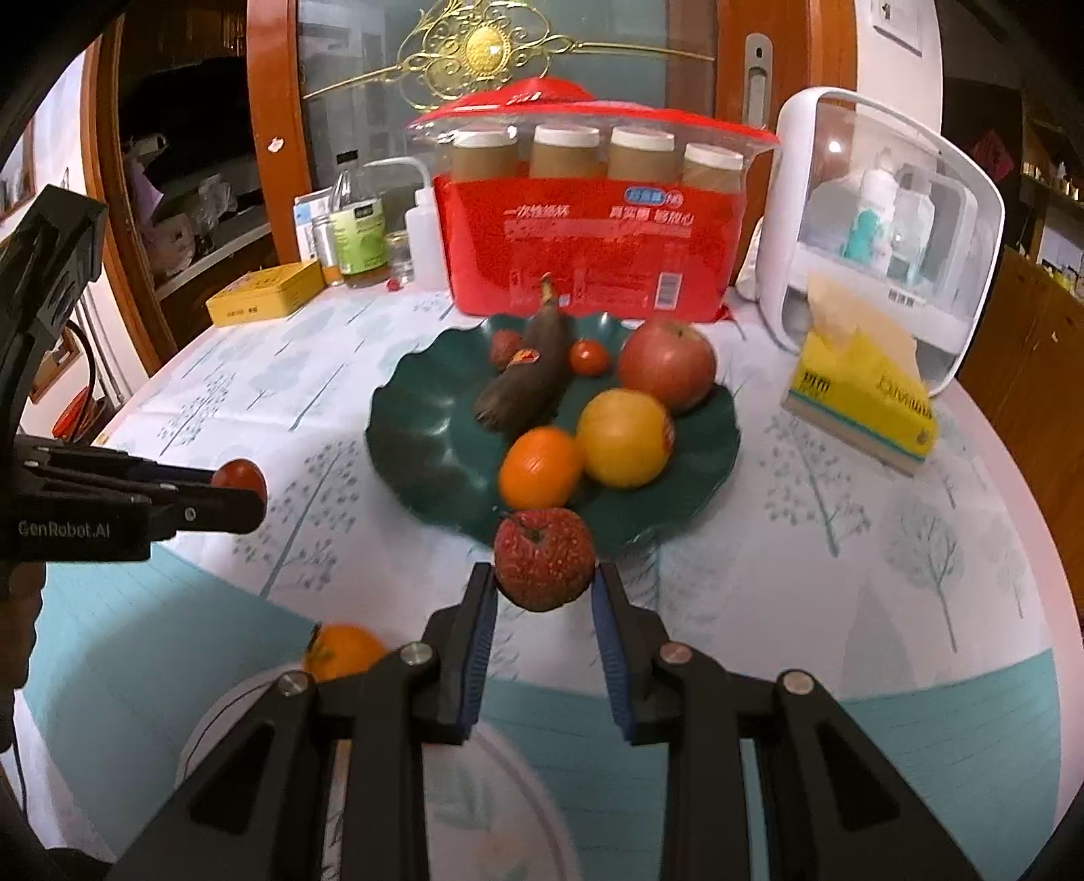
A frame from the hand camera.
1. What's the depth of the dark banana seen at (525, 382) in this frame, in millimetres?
About 245 millimetres.
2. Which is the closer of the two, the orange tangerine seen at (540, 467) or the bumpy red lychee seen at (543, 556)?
The bumpy red lychee.
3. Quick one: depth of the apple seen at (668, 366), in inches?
About 9.6 inches.
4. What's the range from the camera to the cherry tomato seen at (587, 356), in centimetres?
About 29.9 centimetres.
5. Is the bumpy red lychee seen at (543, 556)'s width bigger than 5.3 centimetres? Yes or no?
No.
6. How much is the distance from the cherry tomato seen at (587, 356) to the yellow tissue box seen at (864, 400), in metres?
About 0.220 metres.
